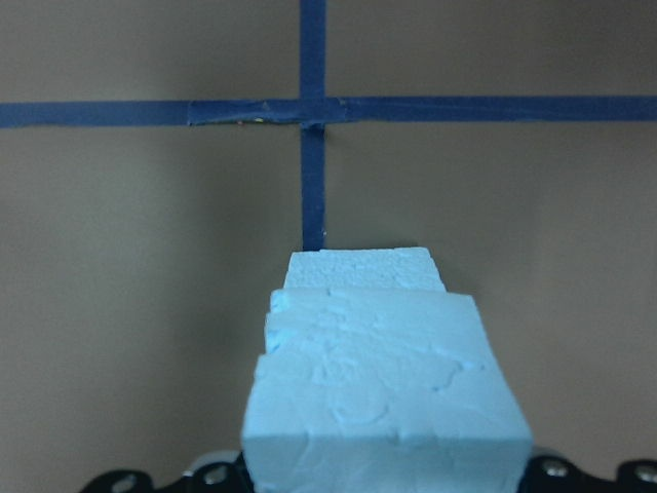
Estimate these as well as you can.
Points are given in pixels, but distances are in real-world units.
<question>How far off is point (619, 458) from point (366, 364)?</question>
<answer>19.9 cm.</answer>
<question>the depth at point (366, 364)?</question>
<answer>12.5 cm.</answer>
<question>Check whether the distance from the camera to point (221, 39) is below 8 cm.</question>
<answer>No.</answer>
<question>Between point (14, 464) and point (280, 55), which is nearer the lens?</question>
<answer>Point (280, 55).</answer>
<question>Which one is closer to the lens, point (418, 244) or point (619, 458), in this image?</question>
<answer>Point (418, 244).</answer>
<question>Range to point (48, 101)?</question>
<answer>18.9 cm.</answer>
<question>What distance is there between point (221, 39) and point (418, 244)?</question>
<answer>11.5 cm.</answer>
